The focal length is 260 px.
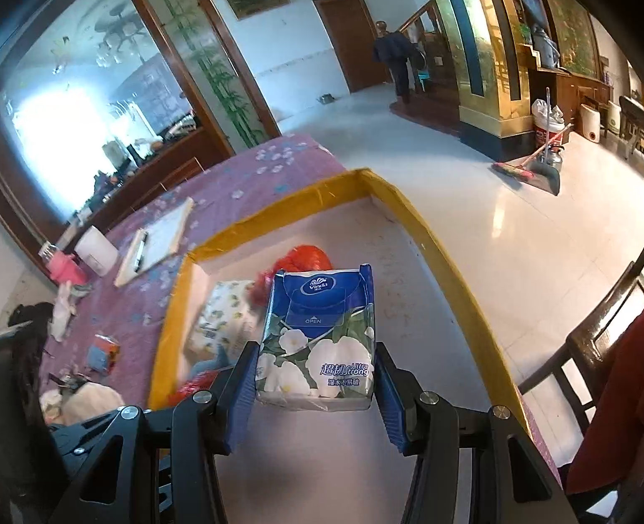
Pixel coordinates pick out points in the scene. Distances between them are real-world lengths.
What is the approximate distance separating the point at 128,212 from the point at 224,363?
1.270 m

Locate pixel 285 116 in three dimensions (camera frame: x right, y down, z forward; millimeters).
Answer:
(-586, -2483, 3847)

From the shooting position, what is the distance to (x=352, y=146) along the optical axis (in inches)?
87.87

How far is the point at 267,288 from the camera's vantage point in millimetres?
202

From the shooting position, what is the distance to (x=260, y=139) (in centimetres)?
122.6

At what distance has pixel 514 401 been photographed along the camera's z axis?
0.257ft

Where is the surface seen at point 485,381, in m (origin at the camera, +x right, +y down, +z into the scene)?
(0.092, 0.063, 0.110)

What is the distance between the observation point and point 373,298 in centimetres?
12.1

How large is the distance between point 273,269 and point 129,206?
1.239 metres

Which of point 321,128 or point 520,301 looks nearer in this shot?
point 520,301

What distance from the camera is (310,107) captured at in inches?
153.10

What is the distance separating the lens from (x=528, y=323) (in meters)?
0.769

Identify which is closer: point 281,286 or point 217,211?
point 281,286

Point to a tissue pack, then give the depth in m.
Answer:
[317, 339], 0.108 m

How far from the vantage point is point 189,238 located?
39.9cm

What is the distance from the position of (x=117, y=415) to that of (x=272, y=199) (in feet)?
1.169

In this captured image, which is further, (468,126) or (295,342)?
(468,126)

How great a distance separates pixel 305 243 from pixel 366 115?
314.7cm
